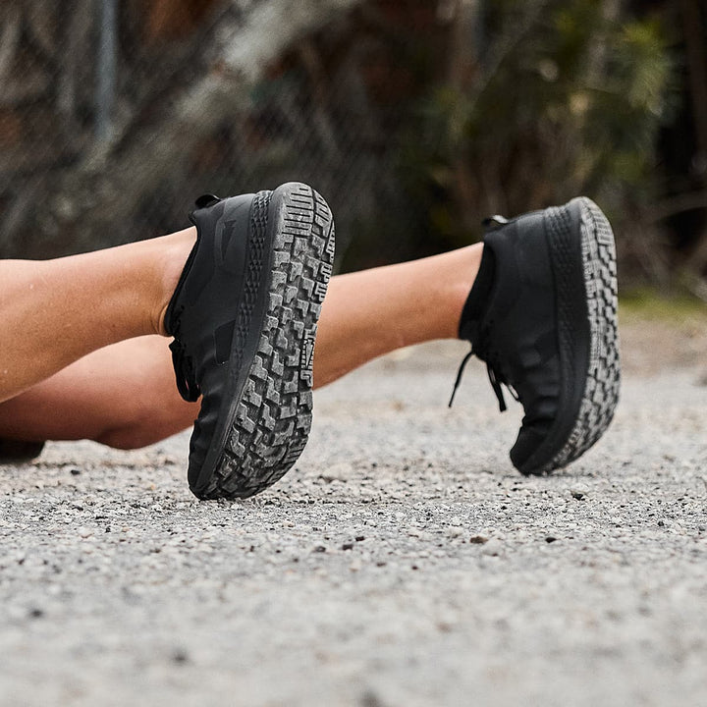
**What is the true 3D distance from the surface at (64, 272) to the shoe outsole at pixel (277, 345)? Answer in metres.**
0.21 metres

**What's the range from the camera to the midsole at pixel (251, 325)? Answer in metres.**
1.35 metres

**Compute the norm of the vector from the midsole at pixel (251, 325) to the surface at (148, 581). Answer in metres.**
0.30 metres

**Taking 0.7 metres as the threshold, is the black sneaker at pixel (250, 334) beyond it from the camera? (Y/N)**
Y

